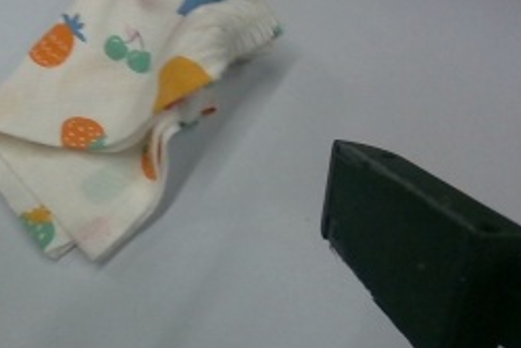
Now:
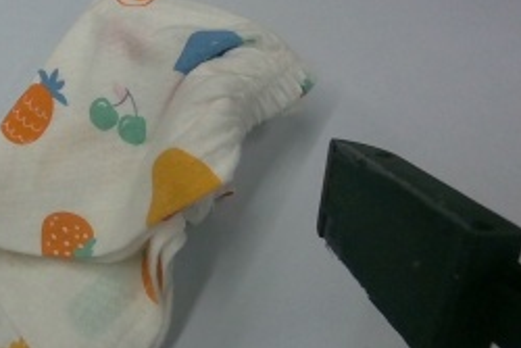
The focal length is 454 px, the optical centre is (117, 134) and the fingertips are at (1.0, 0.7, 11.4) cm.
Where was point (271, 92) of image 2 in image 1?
[251, 31]
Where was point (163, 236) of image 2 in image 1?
[164, 123]
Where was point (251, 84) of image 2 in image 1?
[236, 22]
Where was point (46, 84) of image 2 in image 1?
[69, 24]
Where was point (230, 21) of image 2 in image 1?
out of view
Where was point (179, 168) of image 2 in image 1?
[180, 69]
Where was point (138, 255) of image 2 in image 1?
[141, 145]
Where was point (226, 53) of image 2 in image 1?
[219, 0]
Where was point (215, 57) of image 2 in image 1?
[211, 2]
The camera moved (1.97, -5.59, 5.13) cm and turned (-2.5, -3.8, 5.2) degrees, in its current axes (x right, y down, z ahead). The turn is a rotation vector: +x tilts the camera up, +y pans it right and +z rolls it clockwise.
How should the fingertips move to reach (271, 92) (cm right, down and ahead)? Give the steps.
Match in image 1: (251, 31)
Lens distortion: small
With the camera's turn undone = (251, 31) rotated by (2.5, 3.8, -5.2) degrees = (275, -6)
Disparity in y = -6 - 92 = -98 px
Pixels from centre = -6 - 134 = -140 px
Depth = (focal length · move down - pixels from centre · move ahead) / disparity = (454 · (-5.59) - (-140) · 5.13) / (-98) = (-2537.86 - (-718.2)) / (-98) = -1819.66 / (-98) = 18.6 cm
Right of the camera = (x - centre x) · depth / focal length = (271 - 117) · 18.6 / 454 = 6.3 cm
Down from the camera = (y - centre y) · depth / focal length = (92 - 134) · 18.6 / 454 = -1.7 cm
From the fingertips = (right, down, depth) - fingertips = (6.3, -1.7, 18.6) - (1.0, 0.7, 11.4) = (5.3, -2.4, 7.2) cm
Between the fingers? no
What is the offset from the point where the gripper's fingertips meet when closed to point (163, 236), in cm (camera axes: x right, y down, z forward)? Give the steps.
Match in image 1: (164, 123)
Lens distortion: small
With the camera's turn undone = (164, 123) rotated by (2.5, 3.8, -5.2) degrees = (193, 97)
Disparity in y = 97 - 236 = -139 px
Pixels from centre = 97 - 134 = -37 px
Depth = (focal length · move down - pixels from centre · move ahead) / disparity = (454 · (-5.59) - (-37) · 5.13) / (-139) = (-2537.86 - (-189.81)) / (-139) = -2348.05 / (-139) = 16.9 cm
Right of the camera = (x - centre x) · depth / focal length = (163 - 117) · 16.9 / 454 = 1.7 cm
Down from the camera = (y - centre y) · depth / focal length = (236 - 134) · 16.9 / 454 = 3.8 cm
From the fingertips = (right, down, depth) - fingertips = (1.7, 3.8, 16.9) - (1.0, 0.7, 11.4) = (0.7, 3.1, 5.5) cm
Between the fingers? no
